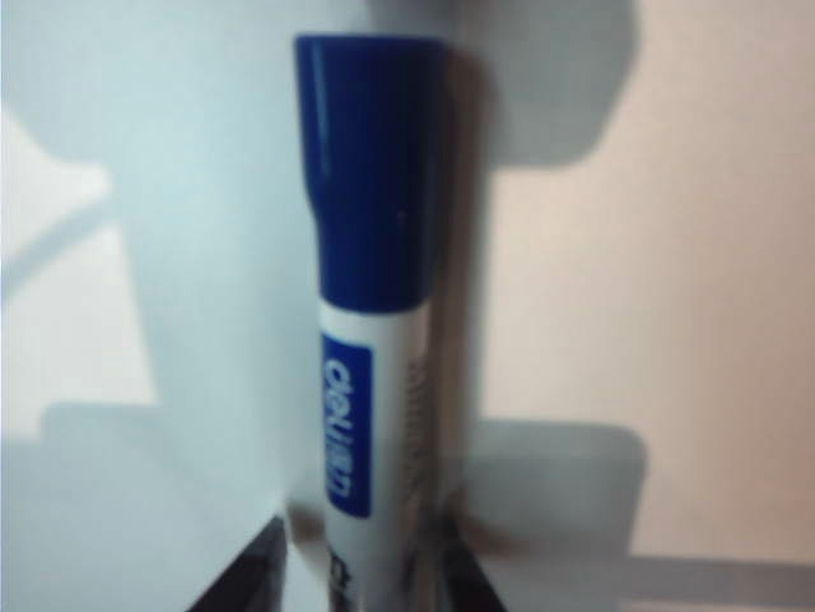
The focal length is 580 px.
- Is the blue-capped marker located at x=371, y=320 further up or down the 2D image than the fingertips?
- up
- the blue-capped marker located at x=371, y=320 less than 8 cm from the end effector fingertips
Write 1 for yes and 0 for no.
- 1
